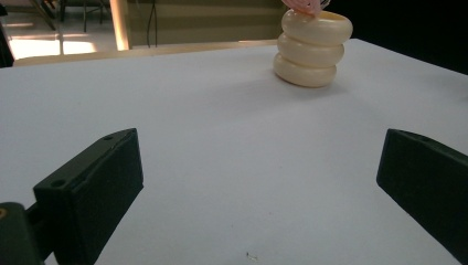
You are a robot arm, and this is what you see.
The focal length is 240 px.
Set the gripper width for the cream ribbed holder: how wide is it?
approximately 0.098 metres
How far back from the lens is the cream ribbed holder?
approximately 0.330 metres
